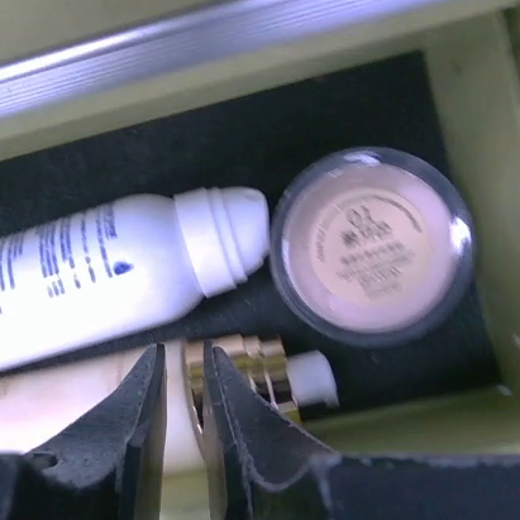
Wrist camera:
Query: Horizontally in the photo, is the path from the gold collar @ (x=267, y=372) to the round tan compact @ (x=372, y=242) to the right or to the left?
Result: Right.
Query: To reach the round tan compact @ (x=372, y=242), which way would the white bottle @ (x=10, y=301) need to slide across the image, right or left?
Result: Right.
Query: Does the round tan compact @ (x=372, y=242) measure wider than 0.1m? (Y/N)
Result: N.
Query: The direction from the gold collar @ (x=267, y=372) to the round tan compact @ (x=372, y=242) in the image: down or up?
Result: Up.
